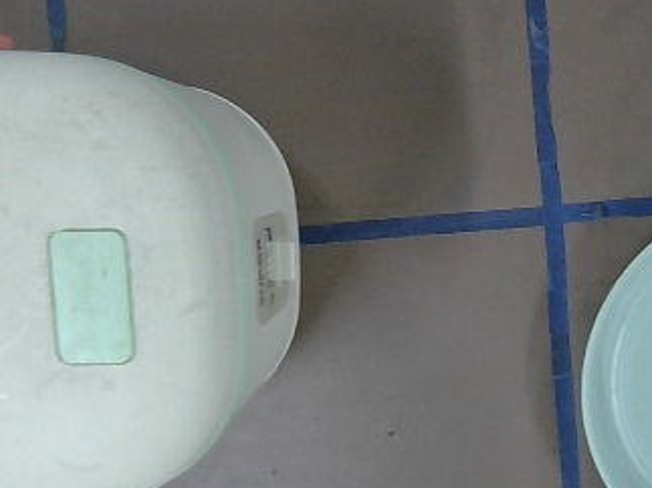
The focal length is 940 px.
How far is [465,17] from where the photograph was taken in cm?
47.2

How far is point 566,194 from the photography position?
471 mm

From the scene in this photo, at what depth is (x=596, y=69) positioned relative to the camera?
1.519 ft

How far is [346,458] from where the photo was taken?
1.656ft

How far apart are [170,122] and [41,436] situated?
0.378 ft

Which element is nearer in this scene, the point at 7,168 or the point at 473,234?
the point at 7,168

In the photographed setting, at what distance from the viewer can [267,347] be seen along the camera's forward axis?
1.311 ft

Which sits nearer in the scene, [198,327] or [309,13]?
[198,327]

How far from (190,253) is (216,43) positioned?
0.668 ft

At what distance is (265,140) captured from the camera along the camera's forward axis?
0.447 metres

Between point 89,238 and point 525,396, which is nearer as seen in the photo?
point 89,238

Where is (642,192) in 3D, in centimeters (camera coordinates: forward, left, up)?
(46.4, -16.1, 2.7)

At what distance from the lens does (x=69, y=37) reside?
50.9 centimetres

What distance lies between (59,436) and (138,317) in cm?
5.0

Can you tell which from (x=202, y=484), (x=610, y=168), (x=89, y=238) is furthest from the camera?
(x=202, y=484)

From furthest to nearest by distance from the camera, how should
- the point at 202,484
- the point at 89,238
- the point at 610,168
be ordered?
the point at 202,484 → the point at 610,168 → the point at 89,238

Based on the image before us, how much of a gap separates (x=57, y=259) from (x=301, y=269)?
19.3 cm

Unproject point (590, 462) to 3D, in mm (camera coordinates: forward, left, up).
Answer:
(481, -140, -116)

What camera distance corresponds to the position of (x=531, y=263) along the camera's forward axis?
47.7 centimetres

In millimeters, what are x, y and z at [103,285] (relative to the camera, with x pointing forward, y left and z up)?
(320, 72, -14)

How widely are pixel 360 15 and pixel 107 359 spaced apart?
0.784 ft

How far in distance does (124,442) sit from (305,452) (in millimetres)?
194

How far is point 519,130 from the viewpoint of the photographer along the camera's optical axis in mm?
472
